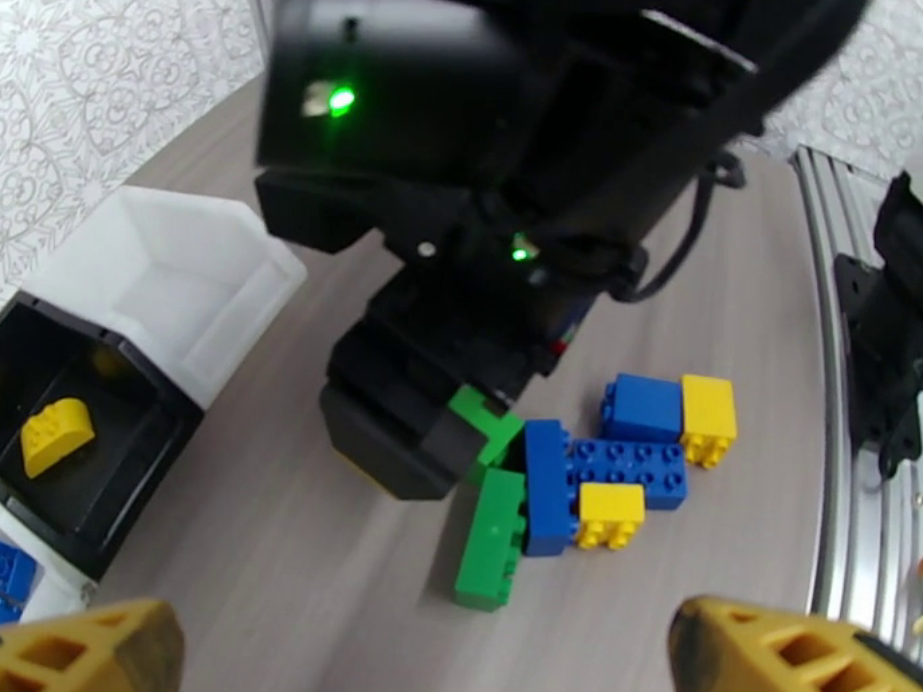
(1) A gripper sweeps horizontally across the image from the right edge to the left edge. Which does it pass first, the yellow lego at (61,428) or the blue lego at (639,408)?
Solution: the blue lego
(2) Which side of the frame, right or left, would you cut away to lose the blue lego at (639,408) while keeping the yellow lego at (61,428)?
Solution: right
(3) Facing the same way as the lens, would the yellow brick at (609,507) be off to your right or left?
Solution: right
